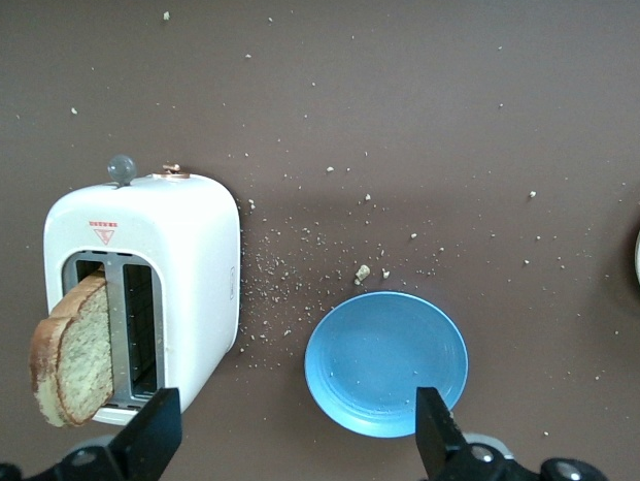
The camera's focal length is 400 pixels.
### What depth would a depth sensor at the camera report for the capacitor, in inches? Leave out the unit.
no capacitor in view

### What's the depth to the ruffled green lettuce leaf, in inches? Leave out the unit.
ruffled green lettuce leaf not visible

